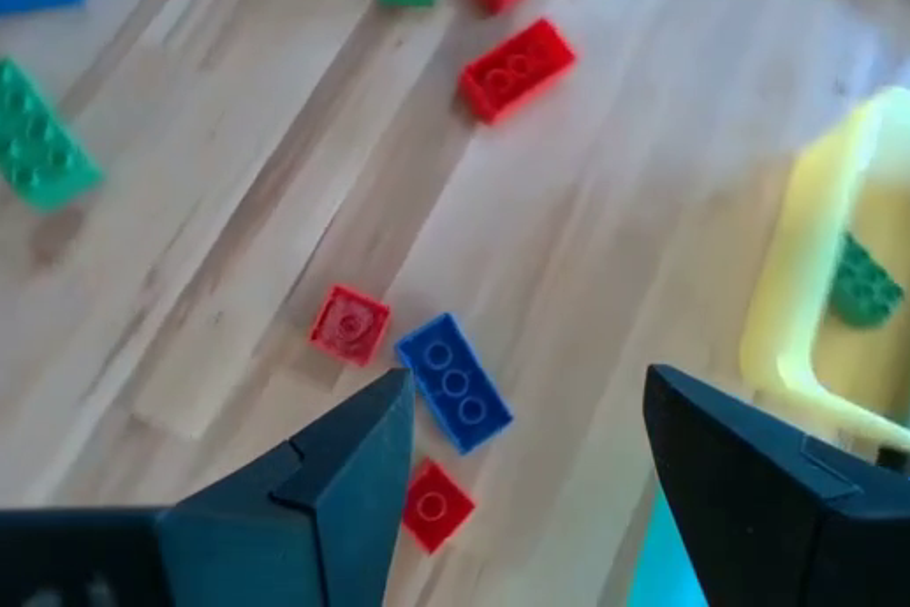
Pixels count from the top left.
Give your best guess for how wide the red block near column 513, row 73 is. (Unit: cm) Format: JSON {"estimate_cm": 3.4}
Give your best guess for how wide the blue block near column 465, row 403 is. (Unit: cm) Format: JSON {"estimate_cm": 3.2}
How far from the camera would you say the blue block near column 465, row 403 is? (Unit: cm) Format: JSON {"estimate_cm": 29.1}
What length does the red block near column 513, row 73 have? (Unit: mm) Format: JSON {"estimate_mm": 68}
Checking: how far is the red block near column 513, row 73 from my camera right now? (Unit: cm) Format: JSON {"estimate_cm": 32.0}
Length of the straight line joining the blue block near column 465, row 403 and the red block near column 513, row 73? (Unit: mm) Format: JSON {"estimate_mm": 184}
